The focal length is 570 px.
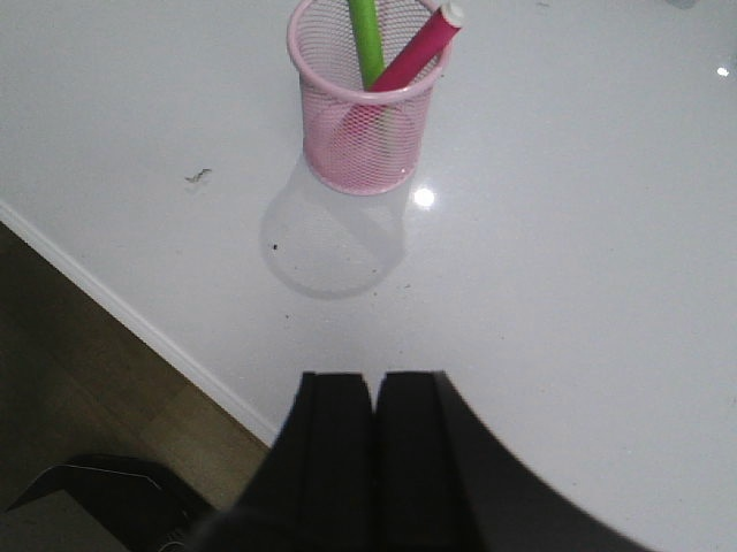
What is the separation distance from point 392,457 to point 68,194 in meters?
0.347

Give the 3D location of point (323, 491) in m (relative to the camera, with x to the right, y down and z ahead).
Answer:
(-0.006, 0.033, 0.081)

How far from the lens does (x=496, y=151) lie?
0.403 m

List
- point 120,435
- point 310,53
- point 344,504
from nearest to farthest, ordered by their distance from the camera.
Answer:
1. point 344,504
2. point 310,53
3. point 120,435

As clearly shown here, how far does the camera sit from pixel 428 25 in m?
0.297

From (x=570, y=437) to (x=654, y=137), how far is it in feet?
0.766

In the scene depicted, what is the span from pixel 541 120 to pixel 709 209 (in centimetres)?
12.9

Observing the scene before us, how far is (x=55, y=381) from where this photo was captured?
1041 mm

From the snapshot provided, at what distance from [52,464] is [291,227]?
86.6 cm

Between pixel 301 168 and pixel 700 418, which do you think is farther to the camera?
pixel 301 168

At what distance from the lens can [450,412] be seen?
0.099 metres

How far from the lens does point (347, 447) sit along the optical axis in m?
0.091

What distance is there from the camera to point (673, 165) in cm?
40.6

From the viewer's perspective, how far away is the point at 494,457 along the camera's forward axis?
0.086m

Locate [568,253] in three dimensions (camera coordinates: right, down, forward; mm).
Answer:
(132, -6, 370)

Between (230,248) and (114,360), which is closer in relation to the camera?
(230,248)

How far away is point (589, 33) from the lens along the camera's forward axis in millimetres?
459

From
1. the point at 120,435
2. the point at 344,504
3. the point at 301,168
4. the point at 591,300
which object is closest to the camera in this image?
the point at 344,504

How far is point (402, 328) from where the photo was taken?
0.341 meters

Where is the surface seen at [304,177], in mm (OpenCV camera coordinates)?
(-41, -58, 384)

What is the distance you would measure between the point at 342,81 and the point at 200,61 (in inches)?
4.93

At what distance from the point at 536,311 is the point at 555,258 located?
4.1 cm

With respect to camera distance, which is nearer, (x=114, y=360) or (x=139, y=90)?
(x=139, y=90)
